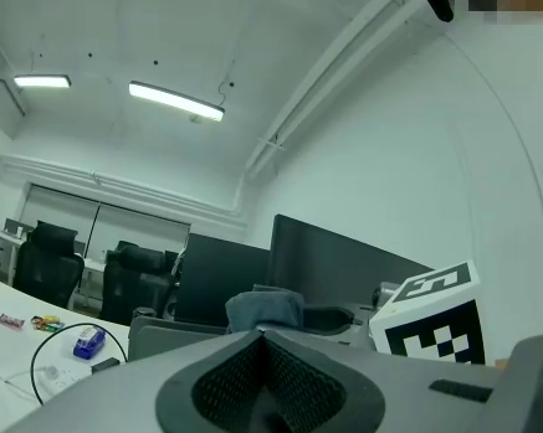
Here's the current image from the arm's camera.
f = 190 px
Q: Is the camera closer to the spot at [307, 283] than to the spot at [288, 109]? Return a boolean.
A: true
Q: Quick one: the spot at [118, 128] or the spot at [216, 293], which is farther out from the camera?
A: The spot at [118, 128], by depth.
Q: how far between the spot at [129, 97] and the spot at [216, 293]
A: Close to 11.3 feet.
Q: Depth check: which is nearer the camera, the spot at [337, 297] or the spot at [129, 97]?
A: The nearer one is the spot at [337, 297].
Q: For this image, is the spot at [121, 189] less than 4 feet away from the camera? Return a boolean.
A: false
